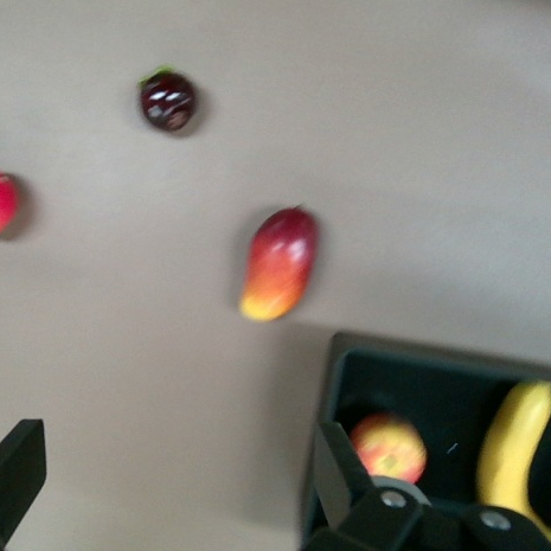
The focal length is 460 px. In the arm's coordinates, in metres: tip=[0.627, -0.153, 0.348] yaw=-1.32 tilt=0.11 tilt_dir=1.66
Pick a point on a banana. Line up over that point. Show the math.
Banana: pixel (514, 435)
Where the gripper would land: (234, 304)
Error right in the picture: about 0.281 m
Error up in the picture: about -0.128 m
Picture right, in the arm's axes = (cos(yaw), sin(yaw)) = (cos(-1.32), sin(-1.32)) = (0.248, -0.969)
Picture up, in the arm's axes = (-sin(yaw), cos(yaw)) = (0.969, 0.248)
Move = error right * picture right + error up * picture up = 0.281 * (0.248, -0.969) + (-0.128) * (0.969, 0.248) = (-0.054, -0.304) m
Goal = tip + move = (0.627, -0.153) + (-0.054, -0.304) = (0.573, -0.457) m
Length of the move = sqrt((-0.054)^2 + (-0.304)^2) = 0.309 m
Lined up before moving (within 0.02 m)? 0.309 >= 0.02, so no
